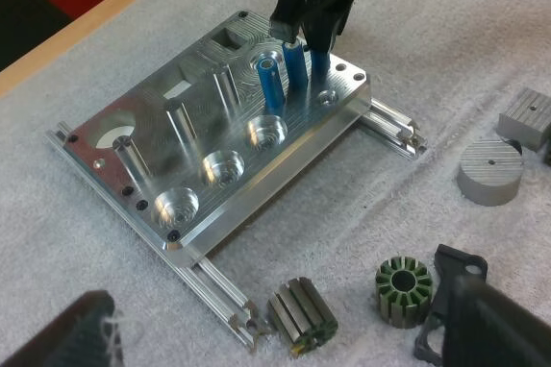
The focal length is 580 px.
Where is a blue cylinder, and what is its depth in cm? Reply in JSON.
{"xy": [267, 69], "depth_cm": 49.9}
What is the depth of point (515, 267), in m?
0.456
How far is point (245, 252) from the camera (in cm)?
51.0
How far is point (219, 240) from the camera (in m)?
0.495
